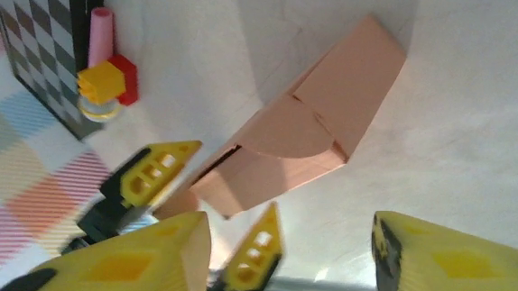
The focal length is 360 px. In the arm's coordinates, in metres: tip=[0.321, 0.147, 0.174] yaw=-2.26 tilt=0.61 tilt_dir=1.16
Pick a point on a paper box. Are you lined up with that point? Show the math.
Paper box: at (308, 131)
Spot straight below the gripper: (447, 16)
Gap right in the image: about -0.027 m
Gap up in the image: about -0.019 m
Image right, in the arm's axes = (cos(yaw), sin(yaw)) = (cos(-2.26), sin(-2.26)) = (-0.636, -0.772)
Image up, in the arm's axes = (-sin(yaw), cos(yaw)) = (0.772, -0.636)
Move = gap right * image right + gap up * image up = -0.027 * (-0.636, -0.772) + (-0.019) * (0.772, -0.636) = (0.003, 0.033) m
Goal = tip + move = (0.321, 0.147) + (0.003, 0.033) = (0.324, 0.180) m
Distance to move = sqrt(0.003^2 + 0.033^2) = 0.033 m
Lined up (within 0.02 m)? 0.033 >= 0.02, so no
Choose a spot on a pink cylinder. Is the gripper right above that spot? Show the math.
Pink cylinder: at (101, 46)
Spot straight below the gripper: (447, 16)
Gap right in the image: about -0.368 m
Gap up in the image: about -0.109 m
Image right, in the arm's axes = (cos(yaw), sin(yaw)) = (cos(-2.26), sin(-2.26)) = (-0.636, -0.772)
Image up, in the arm's axes = (-sin(yaw), cos(yaw)) = (0.772, -0.636)
Move = gap right * image right + gap up * image up = -0.368 * (-0.636, -0.772) + (-0.109) * (0.772, -0.636) = (0.150, 0.353) m
Goal = tip + move = (0.321, 0.147) + (0.150, 0.353) = (0.471, 0.500) m
Distance to move = sqrt(0.150^2 + 0.353^2) = 0.384 m
Lined up (within 0.02 m)? 0.384 >= 0.02, so no
